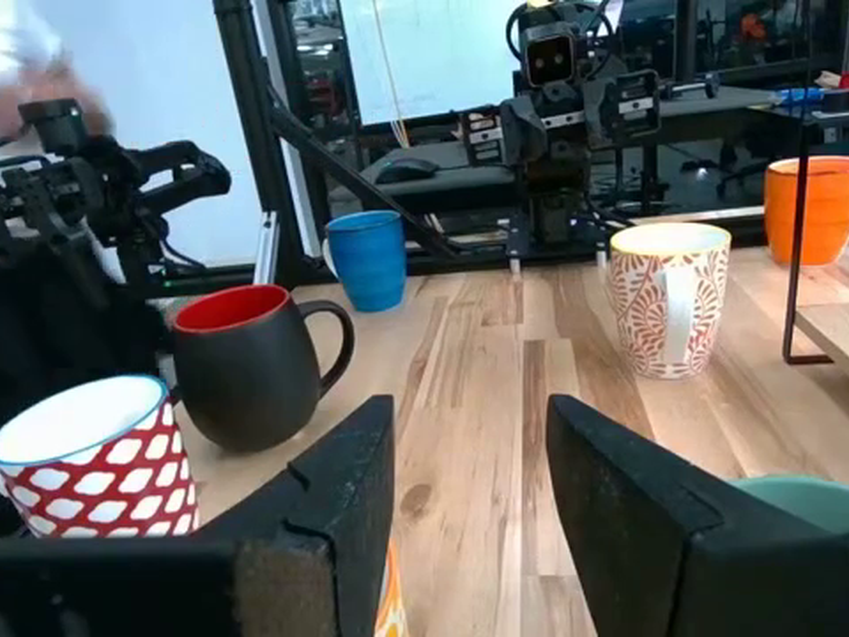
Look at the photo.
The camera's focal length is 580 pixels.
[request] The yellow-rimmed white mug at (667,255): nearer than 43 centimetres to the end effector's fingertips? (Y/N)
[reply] Y
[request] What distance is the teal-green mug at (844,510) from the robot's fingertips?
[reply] 15.9 centimetres
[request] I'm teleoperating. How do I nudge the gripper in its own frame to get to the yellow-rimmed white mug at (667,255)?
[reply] 15.6 centimetres to the right; 4.2 centimetres down; 29.6 centimetres forward
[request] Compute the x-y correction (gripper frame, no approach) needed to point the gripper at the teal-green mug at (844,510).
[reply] 12.9 centimetres to the right; 7.1 centimetres down
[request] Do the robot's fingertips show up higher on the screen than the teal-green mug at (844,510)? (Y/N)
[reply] Y
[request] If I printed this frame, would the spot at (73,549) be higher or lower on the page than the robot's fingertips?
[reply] lower
